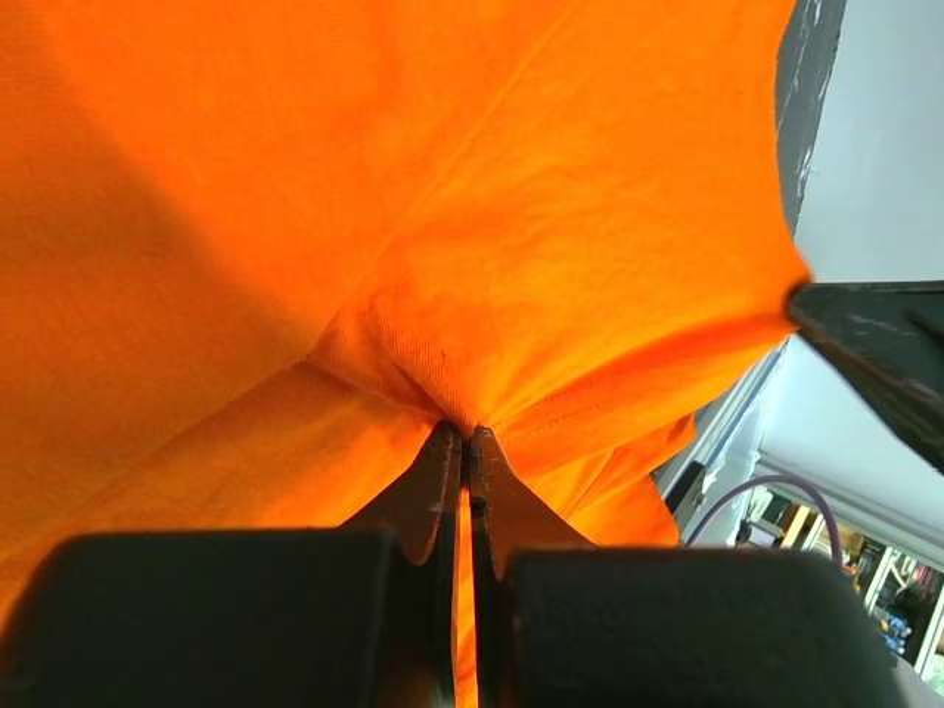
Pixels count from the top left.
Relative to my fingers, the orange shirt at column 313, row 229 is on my left.
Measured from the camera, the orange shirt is 4 inches away.
